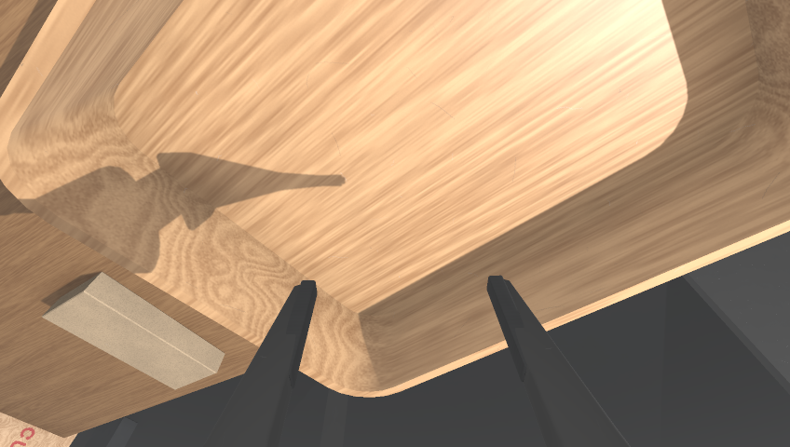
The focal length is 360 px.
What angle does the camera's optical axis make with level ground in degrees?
54°.
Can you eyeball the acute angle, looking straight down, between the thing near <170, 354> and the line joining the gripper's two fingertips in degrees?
59°.
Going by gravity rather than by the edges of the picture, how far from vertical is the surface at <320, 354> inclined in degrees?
0°.
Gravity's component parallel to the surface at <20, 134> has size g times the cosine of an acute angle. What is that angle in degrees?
0°.
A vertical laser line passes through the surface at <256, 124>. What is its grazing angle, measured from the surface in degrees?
90°.
